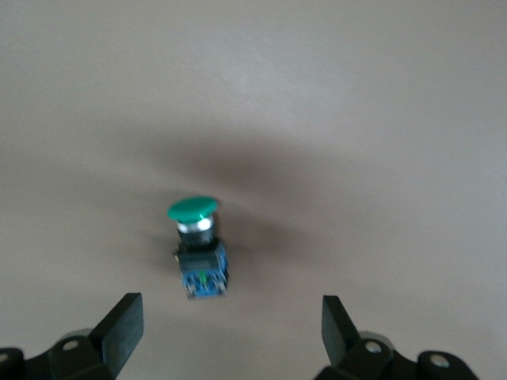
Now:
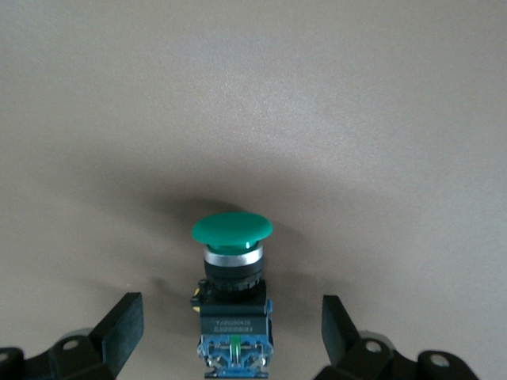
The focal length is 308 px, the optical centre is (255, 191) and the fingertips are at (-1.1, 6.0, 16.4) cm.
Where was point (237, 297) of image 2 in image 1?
[199, 249]
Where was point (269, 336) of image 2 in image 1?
[224, 269]
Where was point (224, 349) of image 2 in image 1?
[196, 279]
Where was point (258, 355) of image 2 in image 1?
[217, 281]
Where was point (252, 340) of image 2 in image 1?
[212, 273]
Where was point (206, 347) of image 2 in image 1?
[185, 279]
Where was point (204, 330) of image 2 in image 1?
[182, 269]
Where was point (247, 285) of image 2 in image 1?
[205, 242]
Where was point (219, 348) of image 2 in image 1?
[193, 279]
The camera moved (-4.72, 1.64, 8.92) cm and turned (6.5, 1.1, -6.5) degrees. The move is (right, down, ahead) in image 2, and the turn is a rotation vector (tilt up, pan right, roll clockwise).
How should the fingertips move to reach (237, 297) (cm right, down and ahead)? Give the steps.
In image 1: (199, 249)
Lens distortion: small
Corrected for the turn = (199, 249) rotated by (-6.5, -1.1, 6.5) degrees = (183, 279)
Shift in x = 183 − 237 = -54 px
Pixels from centre = 183 − 255 = -72 px
Depth = (focal length × move right − pixels from centre × move ahead) ÷ shift = (308 × (-4.72) − (-72) × 8.92) ÷ (-54) = (-1453.76 − (-642.24)) ÷ (-54) = -811.52 ÷ (-54) = 15.0 cm
Right of the camera = (x − centre x) × depth ÷ focal length = (237 − 255) × 15.0 ÷ 308 = -0.9 cm
Down from the camera = (y − centre y) × depth ÷ focal length = (297 − 191) × 15.0 ÷ 308 = 5.2 cm
From the fingertips = (right, down, depth) − fingertips = (-0.9, 5.2, 15.0) − (-1.1, 6.0, 16.4) = (0.2, -0.8, -1.4) cm
Between the fingers? yes
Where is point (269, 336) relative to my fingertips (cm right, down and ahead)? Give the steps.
In image 1: (224, 269)
Lens distortion: small
Corrected for the turn = (224, 269) rotated by (-6.5, -1.1, 6.5) degrees = (206, 303)
Shift in x = 206 − 269 = -63 px
Pixels from centre = 206 − 255 = -49 px
Depth = (focal length × move right − pixels from centre × move ahead) ÷ shift = (308 × (-4.72) − (-49) × 8.92) ÷ (-63) = (-1453.76 − (-437.08)) ÷ (-63) = -1016.68 ÷ (-63) = 16.1 cm
Right of the camera = (x − centre x) × depth ÷ focal length = (269 − 255) × 16.1 ÷ 308 = 0.7 cm
Down from the camera = (y − centre y) × depth ÷ focal length = (336 − 191) × 16.1 ÷ 308 = 7.6 cm
From the fingertips = (right, down, depth) − fingertips = (0.7, 7.6, 16.1) − (-1.1, 6.0, 16.4) = (1.8, 1.6, -0.3) cm
Between the fingers? maybe
